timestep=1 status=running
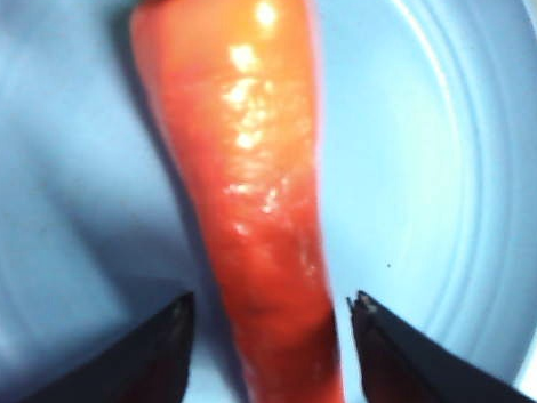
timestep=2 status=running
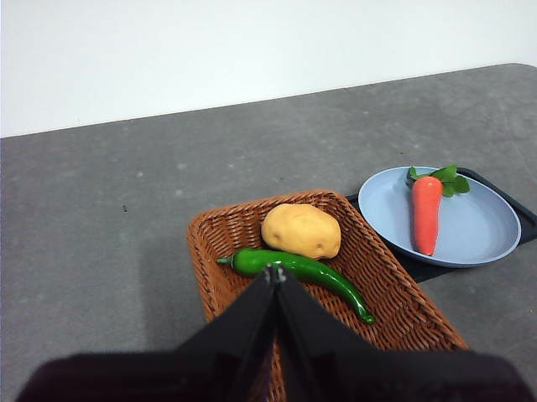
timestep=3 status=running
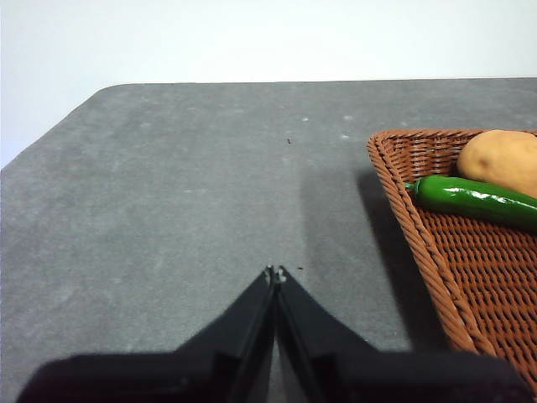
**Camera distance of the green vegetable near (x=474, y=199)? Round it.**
33 centimeters

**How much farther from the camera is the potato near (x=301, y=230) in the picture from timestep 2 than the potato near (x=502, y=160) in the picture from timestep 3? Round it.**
9 centimeters

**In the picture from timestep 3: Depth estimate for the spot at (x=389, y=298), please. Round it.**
28 centimeters

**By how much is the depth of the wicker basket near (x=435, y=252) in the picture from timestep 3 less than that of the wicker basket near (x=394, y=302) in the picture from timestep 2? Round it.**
14 centimeters

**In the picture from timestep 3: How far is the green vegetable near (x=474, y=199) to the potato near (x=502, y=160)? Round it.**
4 centimeters

